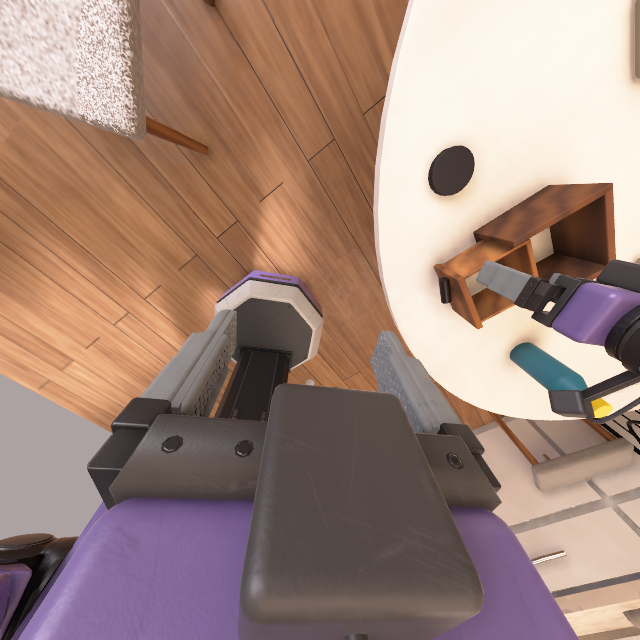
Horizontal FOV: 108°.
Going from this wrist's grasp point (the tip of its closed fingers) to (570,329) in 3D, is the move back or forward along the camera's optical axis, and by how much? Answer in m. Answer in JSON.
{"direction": "forward", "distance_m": 0.050}

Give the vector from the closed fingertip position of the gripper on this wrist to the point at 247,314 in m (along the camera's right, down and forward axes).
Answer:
(-0.301, -0.036, 0.825)

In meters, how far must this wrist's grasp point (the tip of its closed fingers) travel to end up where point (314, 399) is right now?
0.107

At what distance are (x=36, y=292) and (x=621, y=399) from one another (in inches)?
90.05

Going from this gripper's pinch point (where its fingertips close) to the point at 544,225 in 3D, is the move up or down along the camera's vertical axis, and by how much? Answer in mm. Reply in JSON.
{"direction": "up", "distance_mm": 135}

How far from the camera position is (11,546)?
1.028 feet

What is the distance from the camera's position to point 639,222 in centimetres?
38.8

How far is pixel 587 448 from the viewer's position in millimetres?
1269

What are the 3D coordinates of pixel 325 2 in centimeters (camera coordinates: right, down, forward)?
(1.8, -101.9, 74.1)

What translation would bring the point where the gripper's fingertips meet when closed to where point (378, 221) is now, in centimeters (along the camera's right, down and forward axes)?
(10.2, -17.1, 21.4)

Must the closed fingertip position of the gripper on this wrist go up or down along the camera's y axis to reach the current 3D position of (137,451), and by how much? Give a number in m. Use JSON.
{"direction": "down", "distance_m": 0.019}

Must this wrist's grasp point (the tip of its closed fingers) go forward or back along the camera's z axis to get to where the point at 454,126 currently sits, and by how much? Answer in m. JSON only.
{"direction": "forward", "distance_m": 0.156}

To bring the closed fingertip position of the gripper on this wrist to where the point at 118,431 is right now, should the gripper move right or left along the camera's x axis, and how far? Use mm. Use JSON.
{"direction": "left", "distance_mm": 52}

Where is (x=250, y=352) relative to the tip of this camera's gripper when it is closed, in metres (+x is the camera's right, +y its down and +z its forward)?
(-0.306, 0.134, 0.884)

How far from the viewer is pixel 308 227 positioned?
3.483 ft

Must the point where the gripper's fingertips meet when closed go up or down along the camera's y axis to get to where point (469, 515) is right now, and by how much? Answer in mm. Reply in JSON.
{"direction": "down", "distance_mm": 35}

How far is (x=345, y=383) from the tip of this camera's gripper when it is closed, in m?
1.452

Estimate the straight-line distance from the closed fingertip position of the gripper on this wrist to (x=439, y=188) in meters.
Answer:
0.327

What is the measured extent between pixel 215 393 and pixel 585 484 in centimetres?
215.8

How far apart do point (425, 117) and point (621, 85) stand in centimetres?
25.6
